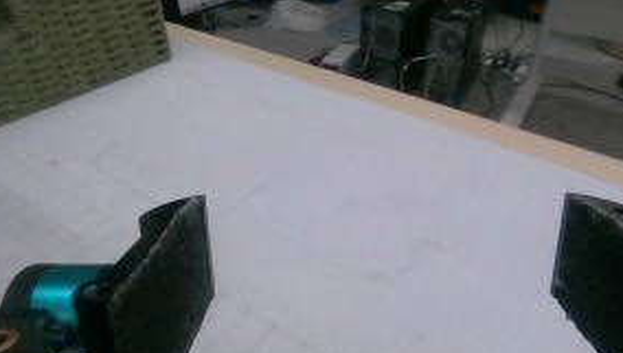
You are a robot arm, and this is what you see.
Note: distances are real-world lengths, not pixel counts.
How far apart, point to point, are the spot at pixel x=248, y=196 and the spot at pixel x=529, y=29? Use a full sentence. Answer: The spot at pixel x=248, y=196 and the spot at pixel x=529, y=29 are 104 inches apart.
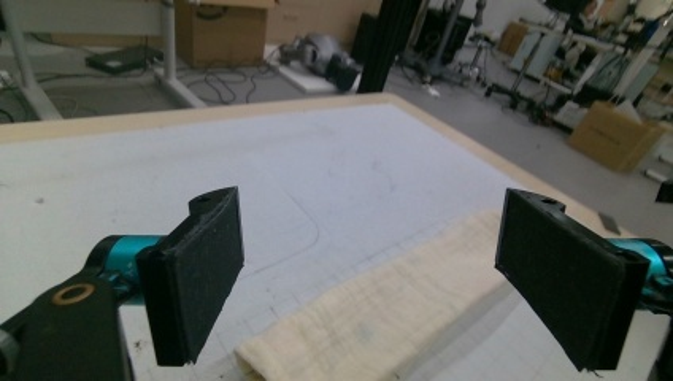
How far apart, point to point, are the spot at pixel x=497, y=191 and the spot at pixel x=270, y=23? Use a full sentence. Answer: The spot at pixel x=497, y=191 and the spot at pixel x=270, y=23 are 106 inches apart.
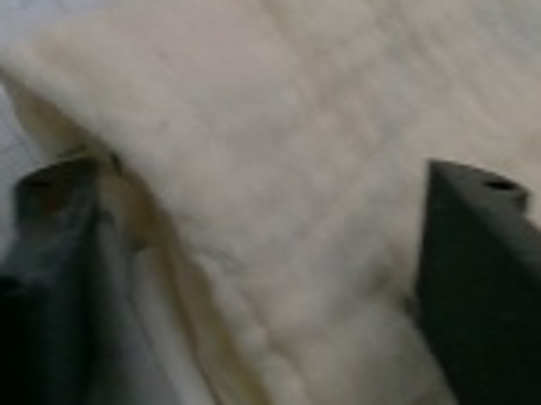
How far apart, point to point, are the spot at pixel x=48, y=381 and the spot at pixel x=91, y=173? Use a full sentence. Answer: The spot at pixel x=48, y=381 and the spot at pixel x=91, y=173 are 1 inch apart.
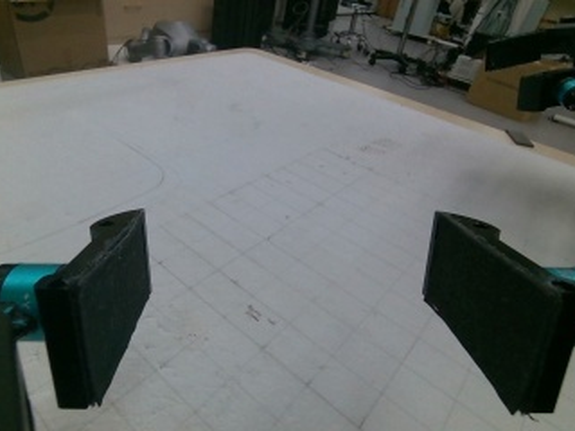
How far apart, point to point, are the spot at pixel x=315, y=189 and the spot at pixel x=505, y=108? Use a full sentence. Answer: The spot at pixel x=315, y=189 and the spot at pixel x=505, y=108 are 115 inches apart.
